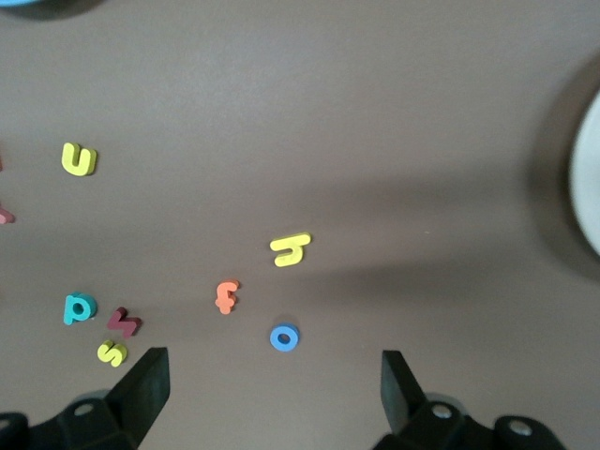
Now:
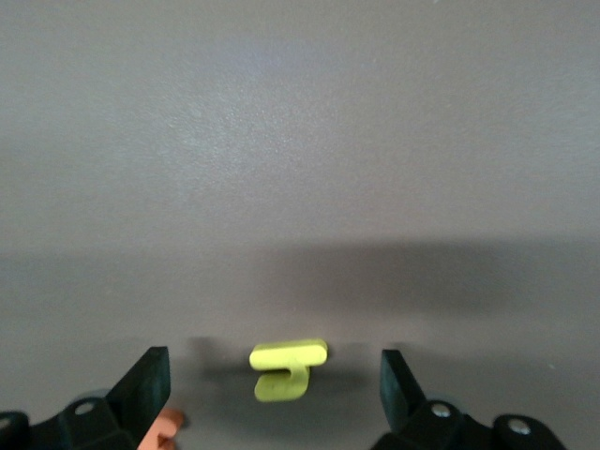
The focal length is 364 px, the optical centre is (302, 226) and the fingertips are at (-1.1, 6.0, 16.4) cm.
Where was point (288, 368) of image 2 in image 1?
[291, 248]
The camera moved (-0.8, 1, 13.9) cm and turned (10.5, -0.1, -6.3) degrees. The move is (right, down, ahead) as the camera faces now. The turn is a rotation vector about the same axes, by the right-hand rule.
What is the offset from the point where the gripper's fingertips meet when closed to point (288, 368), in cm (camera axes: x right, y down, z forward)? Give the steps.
In image 1: (291, 248)
Lens distortion: small
Without the rotation = (291, 248) rotated by (-10.5, 0.1, 6.3) degrees = (285, 315)
Shift in y = 315 - 368 = -53 px
Pixels from centre = 315 - 226 = 89 px
Depth = (focal length · move down - pixels from centre · move ahead) / shift = (364 · 1 - 89 · 13.9) / (-53) = (364 - 1237.1) / (-53) = -873.1 / (-53) = 16.5 cm
Right of the camera = (x - centre x) · depth / focal length = (288 - 302) · 16.5 / 364 = -0.6 cm
Down from the camera = (y - centre y) · depth / focal length = (368 - 226) · 16.5 / 364 = 6.4 cm
From the fingertips = (right, down, depth) - fingertips = (-0.6, 6.4, 16.5) - (-1.1, 6.0, 16.4) = (0.5, 0.4, 0.1) cm
Between the fingers? yes
